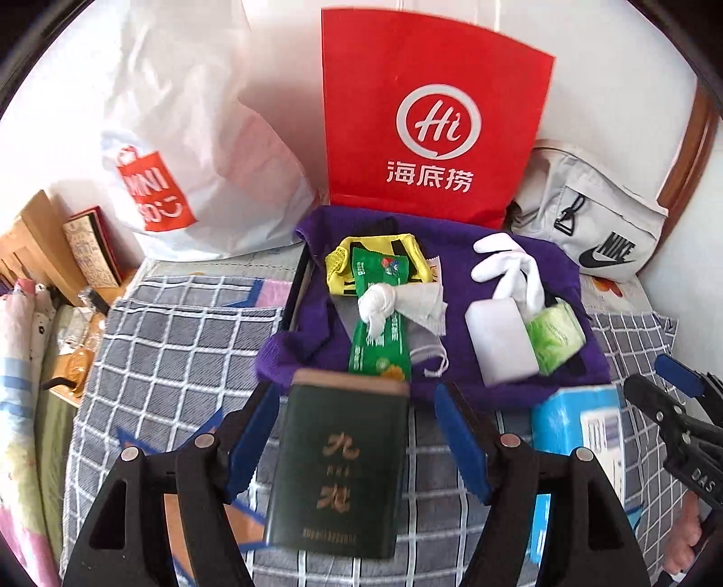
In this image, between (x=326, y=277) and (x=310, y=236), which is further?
(x=310, y=236)

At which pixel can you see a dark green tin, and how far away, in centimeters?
(337,465), 14.5 centimeters

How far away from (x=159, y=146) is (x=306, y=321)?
8.19 inches

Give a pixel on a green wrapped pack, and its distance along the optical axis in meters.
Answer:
(556,334), 0.228 meters

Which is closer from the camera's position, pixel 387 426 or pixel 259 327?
pixel 387 426

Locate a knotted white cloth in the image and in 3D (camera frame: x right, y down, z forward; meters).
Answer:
[380, 303], at (0.019, -0.009, 0.227)

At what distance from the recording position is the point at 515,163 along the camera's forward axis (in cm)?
24.0

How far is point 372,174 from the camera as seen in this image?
0.918 feet

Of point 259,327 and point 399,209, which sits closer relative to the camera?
point 259,327

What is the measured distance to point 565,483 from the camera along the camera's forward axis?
5.5 centimetres

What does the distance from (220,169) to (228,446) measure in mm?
211

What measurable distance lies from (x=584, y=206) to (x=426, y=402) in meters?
0.333

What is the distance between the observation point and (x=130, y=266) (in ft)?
1.765

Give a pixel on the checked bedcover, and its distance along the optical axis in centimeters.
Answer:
(149, 361), 23.4 centimeters

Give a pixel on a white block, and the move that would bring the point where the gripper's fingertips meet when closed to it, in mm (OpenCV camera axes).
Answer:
(499, 339), offset (129, -12, 96)

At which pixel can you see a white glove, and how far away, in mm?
(511, 267), 258 mm

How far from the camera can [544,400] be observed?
19.7cm

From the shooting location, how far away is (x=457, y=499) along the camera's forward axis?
18.0cm

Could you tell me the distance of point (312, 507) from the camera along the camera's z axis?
13.0 cm

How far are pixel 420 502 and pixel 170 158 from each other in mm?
345

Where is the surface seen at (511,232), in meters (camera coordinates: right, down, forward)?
(0.238, -0.126, 0.369)

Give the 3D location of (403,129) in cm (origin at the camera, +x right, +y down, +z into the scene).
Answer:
(4.6, -18.3, 22.8)

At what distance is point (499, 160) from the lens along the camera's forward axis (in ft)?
0.792
